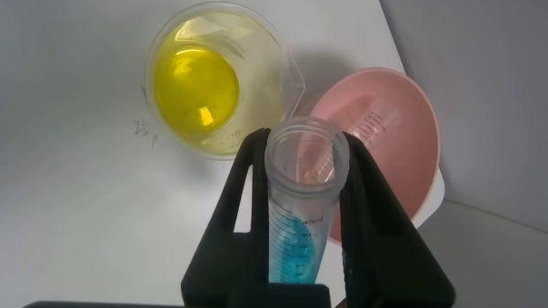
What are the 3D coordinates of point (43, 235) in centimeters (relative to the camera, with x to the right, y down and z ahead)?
(-17.2, 6.1, 22.0)

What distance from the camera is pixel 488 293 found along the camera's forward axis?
39.6 centimetres

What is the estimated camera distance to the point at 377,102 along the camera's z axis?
0.883 feet

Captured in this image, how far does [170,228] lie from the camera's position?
25.6cm

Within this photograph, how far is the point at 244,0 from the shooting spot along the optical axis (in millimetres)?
252

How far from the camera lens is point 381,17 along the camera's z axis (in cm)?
30.8

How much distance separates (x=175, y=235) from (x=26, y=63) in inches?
6.60

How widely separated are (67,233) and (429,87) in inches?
14.43

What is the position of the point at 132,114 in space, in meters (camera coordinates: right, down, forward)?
(-0.111, -0.031, 0.231)

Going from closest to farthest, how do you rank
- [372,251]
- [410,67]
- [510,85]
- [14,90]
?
[372,251], [14,90], [510,85], [410,67]

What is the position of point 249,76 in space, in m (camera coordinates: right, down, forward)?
(-0.022, -0.068, 0.261)

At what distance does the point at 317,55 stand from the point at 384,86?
0.073 meters

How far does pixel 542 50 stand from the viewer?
0.711ft

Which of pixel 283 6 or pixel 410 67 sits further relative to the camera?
pixel 410 67

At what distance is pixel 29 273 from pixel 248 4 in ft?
0.897

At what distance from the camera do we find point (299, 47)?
27.8cm

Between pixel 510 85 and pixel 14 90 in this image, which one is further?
pixel 510 85

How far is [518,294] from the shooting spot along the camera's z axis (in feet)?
1.169

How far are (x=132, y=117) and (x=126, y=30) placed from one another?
0.214 feet

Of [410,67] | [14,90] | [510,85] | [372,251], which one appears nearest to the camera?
[372,251]

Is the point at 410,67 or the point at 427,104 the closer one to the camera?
the point at 427,104

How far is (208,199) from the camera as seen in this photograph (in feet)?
0.872

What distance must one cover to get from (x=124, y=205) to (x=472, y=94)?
0.333 meters
